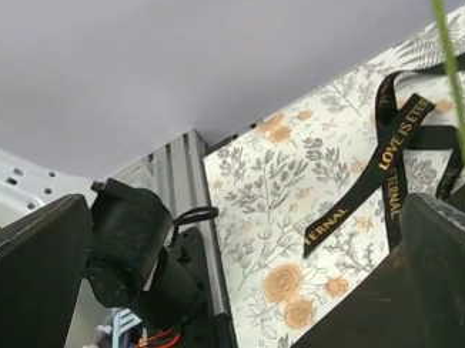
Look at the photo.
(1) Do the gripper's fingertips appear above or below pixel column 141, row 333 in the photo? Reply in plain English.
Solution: In the photo, the gripper's fingertips are above pixel column 141, row 333.
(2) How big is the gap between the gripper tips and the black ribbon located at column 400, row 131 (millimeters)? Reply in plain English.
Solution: The distance from the fingertips to the black ribbon located at column 400, row 131 is 416 millimeters.
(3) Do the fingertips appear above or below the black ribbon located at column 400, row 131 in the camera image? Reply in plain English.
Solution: In the camera image, the fingertips are below the black ribbon located at column 400, row 131.
